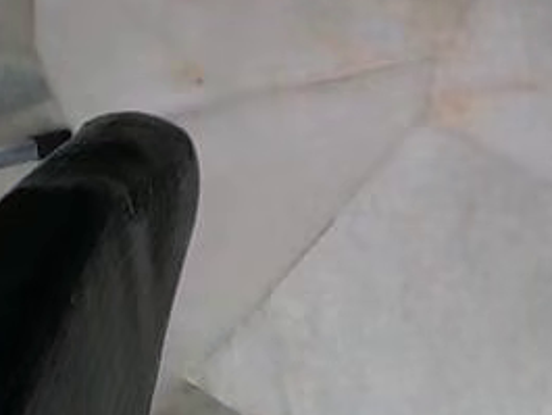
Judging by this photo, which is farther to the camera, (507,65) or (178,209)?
(507,65)

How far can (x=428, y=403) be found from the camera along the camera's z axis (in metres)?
0.697

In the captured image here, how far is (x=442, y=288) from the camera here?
0.667 m

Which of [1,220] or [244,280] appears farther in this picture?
[244,280]

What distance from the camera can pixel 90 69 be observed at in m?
0.748

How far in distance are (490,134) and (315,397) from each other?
0.273 meters

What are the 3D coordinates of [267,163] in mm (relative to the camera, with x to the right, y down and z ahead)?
(-6, -36, 700)

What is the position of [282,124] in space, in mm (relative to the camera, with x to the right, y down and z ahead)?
(5, -67, 685)

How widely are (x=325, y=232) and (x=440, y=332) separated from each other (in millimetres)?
122

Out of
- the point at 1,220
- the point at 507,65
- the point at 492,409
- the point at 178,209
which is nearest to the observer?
the point at 1,220

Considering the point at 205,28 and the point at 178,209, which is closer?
the point at 178,209

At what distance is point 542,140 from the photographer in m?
0.606

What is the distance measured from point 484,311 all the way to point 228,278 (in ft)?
0.723

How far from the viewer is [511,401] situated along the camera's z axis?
2.194 ft

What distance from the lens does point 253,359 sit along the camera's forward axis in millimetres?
753

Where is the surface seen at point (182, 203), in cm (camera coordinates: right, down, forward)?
(-1.1, -0.1, 10.2)

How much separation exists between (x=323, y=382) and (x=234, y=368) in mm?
83

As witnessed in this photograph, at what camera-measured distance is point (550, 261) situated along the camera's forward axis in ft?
2.059

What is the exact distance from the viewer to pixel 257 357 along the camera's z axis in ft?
2.465

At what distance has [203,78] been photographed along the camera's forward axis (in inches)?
27.75

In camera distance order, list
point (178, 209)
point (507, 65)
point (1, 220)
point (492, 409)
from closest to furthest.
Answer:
point (1, 220) → point (178, 209) → point (507, 65) → point (492, 409)

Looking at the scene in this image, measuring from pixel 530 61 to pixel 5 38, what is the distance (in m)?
0.465

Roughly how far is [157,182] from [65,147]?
1.1 centimetres
